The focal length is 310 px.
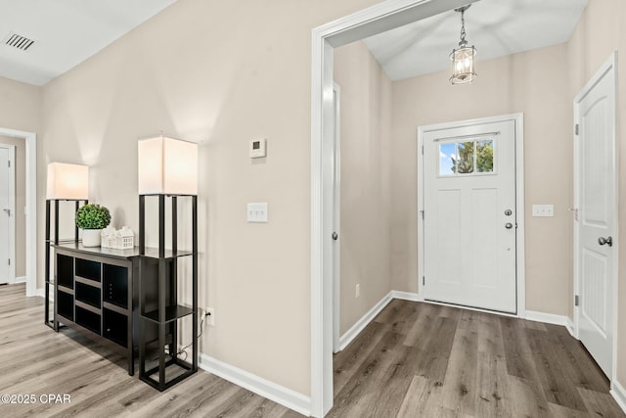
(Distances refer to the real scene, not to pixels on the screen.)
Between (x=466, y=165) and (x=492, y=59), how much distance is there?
115cm

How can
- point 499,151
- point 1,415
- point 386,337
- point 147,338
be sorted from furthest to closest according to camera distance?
point 499,151 → point 386,337 → point 147,338 → point 1,415

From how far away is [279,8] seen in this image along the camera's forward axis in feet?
6.20

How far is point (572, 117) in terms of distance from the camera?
2.88 meters

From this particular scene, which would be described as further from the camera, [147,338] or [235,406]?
[147,338]

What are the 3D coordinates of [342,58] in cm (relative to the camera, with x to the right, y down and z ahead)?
(25, -126, 261)

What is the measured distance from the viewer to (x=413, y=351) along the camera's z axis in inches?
96.4

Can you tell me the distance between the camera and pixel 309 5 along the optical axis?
1.77m

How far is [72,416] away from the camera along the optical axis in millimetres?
1661

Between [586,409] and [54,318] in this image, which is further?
[54,318]

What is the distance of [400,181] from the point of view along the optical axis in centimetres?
388

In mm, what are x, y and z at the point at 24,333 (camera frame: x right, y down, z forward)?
(-2528, 1090, 2738)

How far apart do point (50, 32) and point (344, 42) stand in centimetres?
282

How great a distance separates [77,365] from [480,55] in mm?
4534

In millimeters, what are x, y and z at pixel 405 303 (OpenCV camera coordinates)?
(1085, 1114, 3662)

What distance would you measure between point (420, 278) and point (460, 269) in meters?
0.46

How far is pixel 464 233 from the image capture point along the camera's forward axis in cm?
350

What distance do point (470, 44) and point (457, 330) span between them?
2765 mm

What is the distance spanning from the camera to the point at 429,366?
7.29 feet

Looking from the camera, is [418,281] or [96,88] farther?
[418,281]

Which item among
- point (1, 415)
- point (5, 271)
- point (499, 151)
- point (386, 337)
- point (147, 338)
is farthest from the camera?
point (5, 271)

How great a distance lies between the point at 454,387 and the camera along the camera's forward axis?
1.96m

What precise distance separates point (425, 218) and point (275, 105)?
99.4 inches
